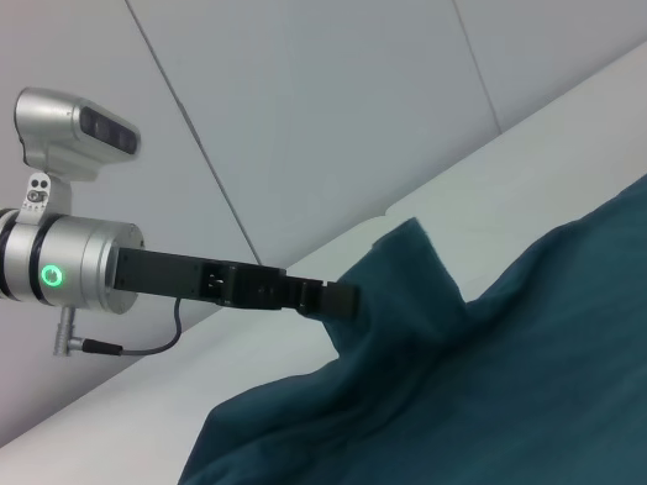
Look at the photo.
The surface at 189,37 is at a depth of 800 mm.
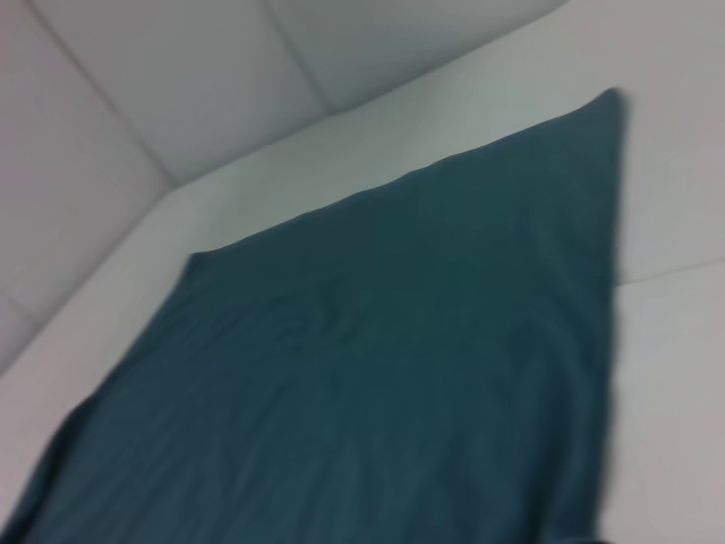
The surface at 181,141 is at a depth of 1152 mm.
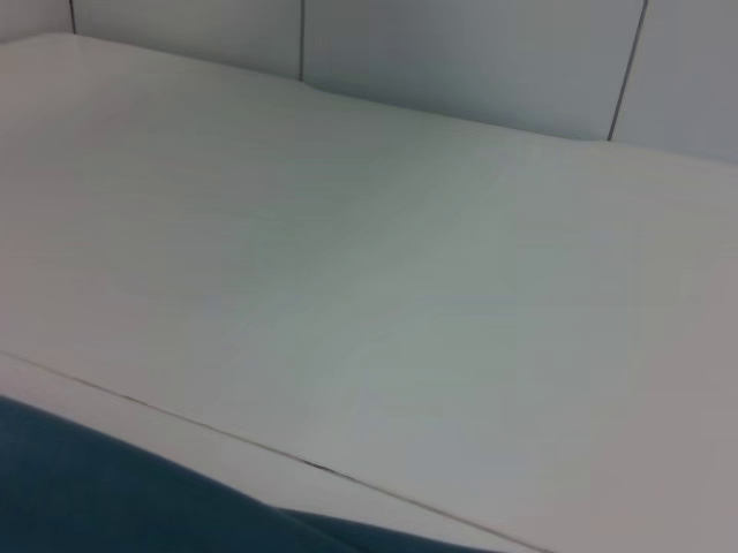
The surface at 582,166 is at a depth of 724 mm.
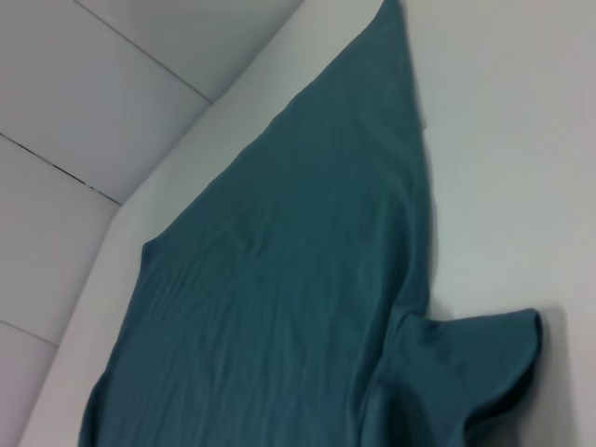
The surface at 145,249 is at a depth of 849 mm.
